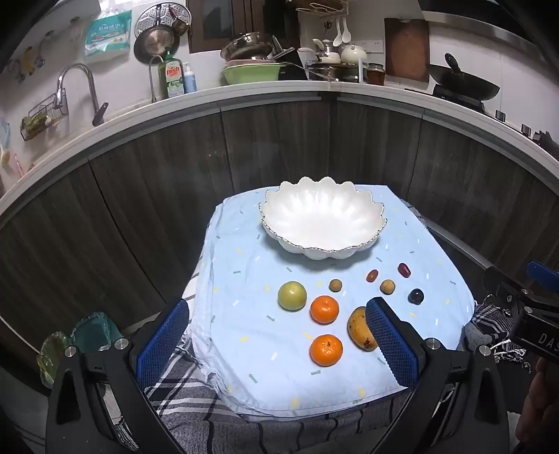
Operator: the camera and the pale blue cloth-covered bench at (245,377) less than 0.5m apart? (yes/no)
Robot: yes
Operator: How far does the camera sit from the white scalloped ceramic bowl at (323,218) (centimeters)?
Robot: Roughly 52.9cm from the viewpoint.
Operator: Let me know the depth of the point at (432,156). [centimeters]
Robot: The depth is 48.0cm.
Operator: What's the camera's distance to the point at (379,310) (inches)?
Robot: I'd say 3.6in.
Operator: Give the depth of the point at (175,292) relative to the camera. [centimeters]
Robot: That's 76.5cm.
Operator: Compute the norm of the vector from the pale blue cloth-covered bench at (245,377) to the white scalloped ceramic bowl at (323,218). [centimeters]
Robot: I'd say 40.1cm.
